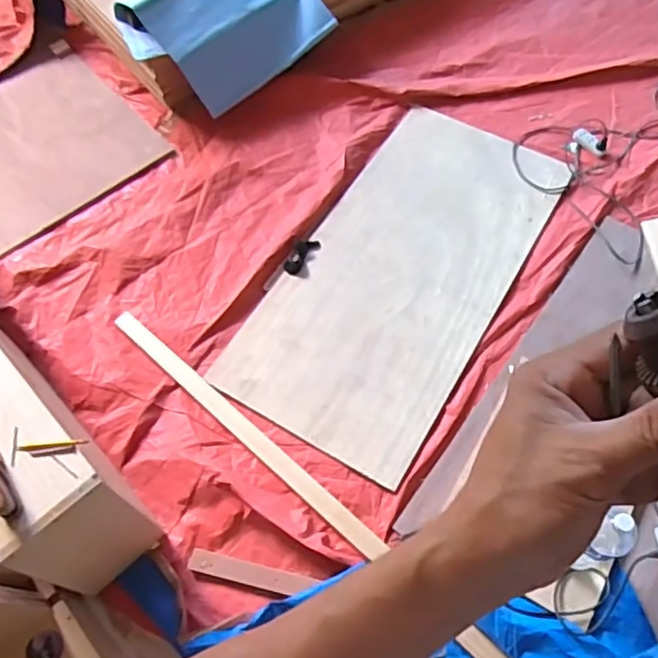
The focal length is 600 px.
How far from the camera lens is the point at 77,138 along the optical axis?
1954 mm

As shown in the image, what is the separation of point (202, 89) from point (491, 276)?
3.315ft

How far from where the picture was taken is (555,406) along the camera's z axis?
24.6 cm

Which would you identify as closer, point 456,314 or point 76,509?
point 76,509

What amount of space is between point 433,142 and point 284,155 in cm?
44.7

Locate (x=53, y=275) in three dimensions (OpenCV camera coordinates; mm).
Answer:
(-745, -146, 1654)

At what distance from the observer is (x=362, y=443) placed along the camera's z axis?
139.9 centimetres

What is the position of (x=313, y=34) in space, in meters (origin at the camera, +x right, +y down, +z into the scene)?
(-0.048, -0.933, 1.896)

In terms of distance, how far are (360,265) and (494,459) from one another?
140.3 centimetres

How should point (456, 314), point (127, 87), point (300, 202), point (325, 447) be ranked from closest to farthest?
point (325, 447)
point (456, 314)
point (300, 202)
point (127, 87)

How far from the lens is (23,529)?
38.39 inches

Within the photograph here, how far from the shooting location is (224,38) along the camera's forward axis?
176.7cm

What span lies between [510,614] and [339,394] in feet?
1.971

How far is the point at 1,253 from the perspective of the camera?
1.693 metres

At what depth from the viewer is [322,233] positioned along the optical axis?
5.501 feet

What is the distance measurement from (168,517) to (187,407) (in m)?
0.254

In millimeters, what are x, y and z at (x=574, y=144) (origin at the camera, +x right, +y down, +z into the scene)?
(742, -557, 1778)

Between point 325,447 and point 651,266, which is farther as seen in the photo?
point 651,266

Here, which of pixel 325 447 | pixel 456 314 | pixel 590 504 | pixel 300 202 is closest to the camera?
pixel 590 504

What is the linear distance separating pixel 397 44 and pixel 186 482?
5.028 ft

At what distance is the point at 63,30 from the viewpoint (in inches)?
80.81

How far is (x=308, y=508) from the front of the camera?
4.354ft

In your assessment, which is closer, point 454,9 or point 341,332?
point 341,332
